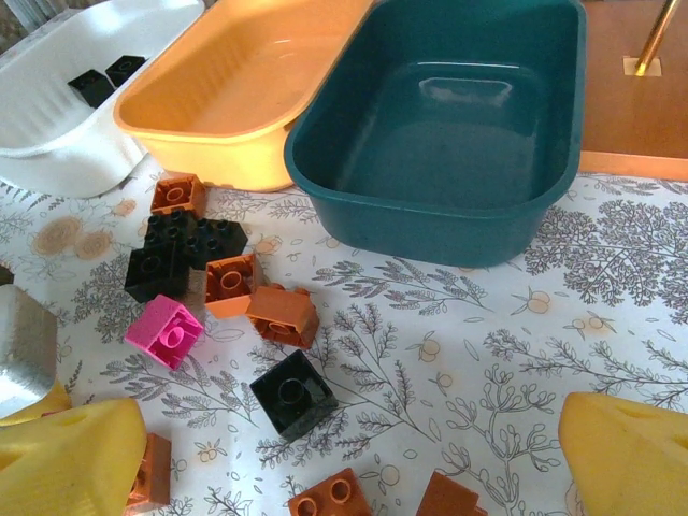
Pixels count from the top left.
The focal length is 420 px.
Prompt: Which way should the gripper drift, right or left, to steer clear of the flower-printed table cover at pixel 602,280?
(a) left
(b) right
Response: (a)

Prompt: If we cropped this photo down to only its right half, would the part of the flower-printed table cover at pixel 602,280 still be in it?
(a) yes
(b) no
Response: (a)

